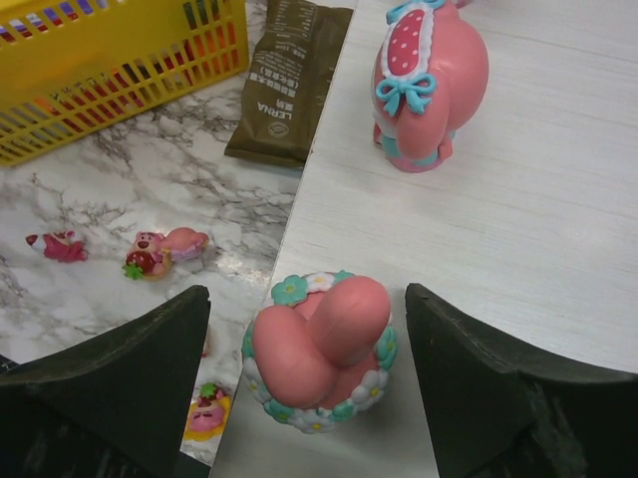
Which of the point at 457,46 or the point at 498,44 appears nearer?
the point at 457,46

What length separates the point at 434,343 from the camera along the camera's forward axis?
11.1 cm

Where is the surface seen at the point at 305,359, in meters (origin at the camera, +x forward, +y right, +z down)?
(0.091, -0.004, 0.028)

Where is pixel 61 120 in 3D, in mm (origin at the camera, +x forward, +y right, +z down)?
(505, -340, -157)

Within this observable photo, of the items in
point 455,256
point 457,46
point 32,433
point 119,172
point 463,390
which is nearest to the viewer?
point 32,433

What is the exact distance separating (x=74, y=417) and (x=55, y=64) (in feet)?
1.591

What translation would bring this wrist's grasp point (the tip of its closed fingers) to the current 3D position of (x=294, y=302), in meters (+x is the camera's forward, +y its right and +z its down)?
(-0.042, -0.001, -0.003)

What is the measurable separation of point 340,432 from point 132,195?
49.9 centimetres

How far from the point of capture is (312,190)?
16.6cm

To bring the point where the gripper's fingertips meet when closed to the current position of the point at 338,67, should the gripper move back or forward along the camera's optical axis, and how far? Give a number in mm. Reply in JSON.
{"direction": "forward", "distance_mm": 33}

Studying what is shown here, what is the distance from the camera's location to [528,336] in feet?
0.490

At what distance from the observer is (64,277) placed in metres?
0.509

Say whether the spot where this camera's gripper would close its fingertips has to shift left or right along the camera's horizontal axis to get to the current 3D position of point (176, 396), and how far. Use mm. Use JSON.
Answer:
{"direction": "left", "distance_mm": 36}

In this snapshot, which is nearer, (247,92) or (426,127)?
(426,127)

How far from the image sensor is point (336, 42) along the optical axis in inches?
21.61

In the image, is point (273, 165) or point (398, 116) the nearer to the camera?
point (398, 116)

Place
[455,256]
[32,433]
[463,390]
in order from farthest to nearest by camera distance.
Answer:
[455,256] → [463,390] → [32,433]

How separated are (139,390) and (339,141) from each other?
12.3 centimetres

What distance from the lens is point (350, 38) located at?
7.32 inches

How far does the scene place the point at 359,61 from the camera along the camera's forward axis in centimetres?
18.2

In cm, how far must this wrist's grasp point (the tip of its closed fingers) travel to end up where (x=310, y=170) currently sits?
5.3

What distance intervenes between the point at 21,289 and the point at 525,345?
0.607 metres

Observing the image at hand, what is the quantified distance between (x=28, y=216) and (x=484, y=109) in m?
0.595

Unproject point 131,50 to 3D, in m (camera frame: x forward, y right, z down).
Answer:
(0.451, -0.222, -0.223)

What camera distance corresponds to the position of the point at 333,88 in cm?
17.9

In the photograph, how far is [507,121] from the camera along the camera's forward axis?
0.571ft
